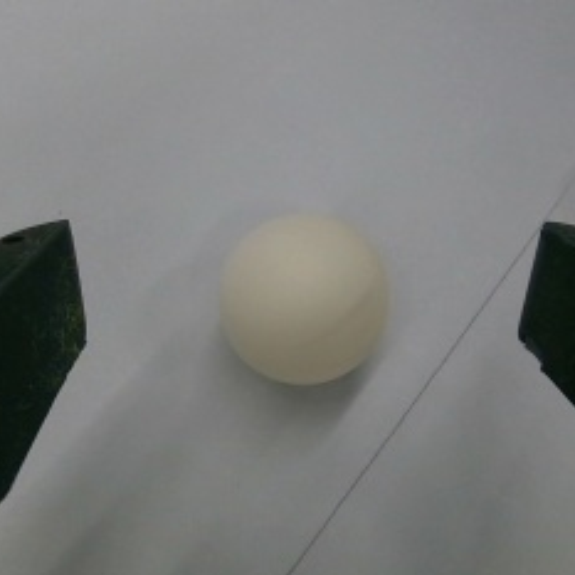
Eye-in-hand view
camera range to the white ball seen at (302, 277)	11 cm.
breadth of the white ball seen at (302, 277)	4 cm.
